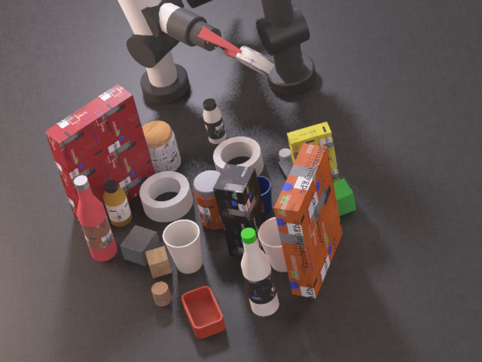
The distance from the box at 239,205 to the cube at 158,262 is twenty-four centimetres.
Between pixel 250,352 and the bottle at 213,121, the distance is sixty-five centimetres.
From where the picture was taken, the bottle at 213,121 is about three hundred eighty centimetres away.
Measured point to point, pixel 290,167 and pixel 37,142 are sixty-six centimetres apart.
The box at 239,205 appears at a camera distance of three hundred forty-six centimetres.
